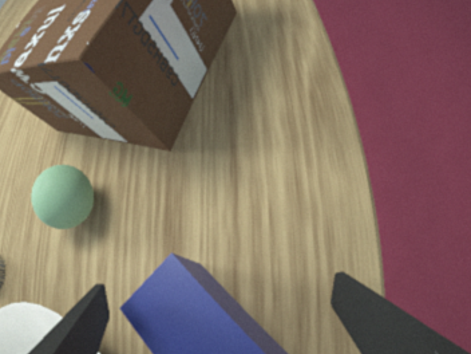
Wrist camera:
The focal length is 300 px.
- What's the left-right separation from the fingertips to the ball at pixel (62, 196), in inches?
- The side offset from the fingertips to the ball at pixel (62, 196) works out to 3.3 in left.
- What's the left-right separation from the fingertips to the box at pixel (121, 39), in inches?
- The side offset from the fingertips to the box at pixel (121, 39) works out to 1.7 in left.
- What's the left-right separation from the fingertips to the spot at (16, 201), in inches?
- The side offset from the fingertips to the spot at (16, 201) works out to 6.4 in left.
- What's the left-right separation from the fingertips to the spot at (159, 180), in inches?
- The side offset from the fingertips to the spot at (159, 180) works out to 1.2 in left.
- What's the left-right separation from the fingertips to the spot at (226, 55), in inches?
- The side offset from the fingertips to the spot at (226, 55) works out to 0.4 in right.
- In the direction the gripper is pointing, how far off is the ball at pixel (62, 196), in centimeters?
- The approach-axis offset between the TCP and the ball at pixel (62, 196) is 5.0 cm.
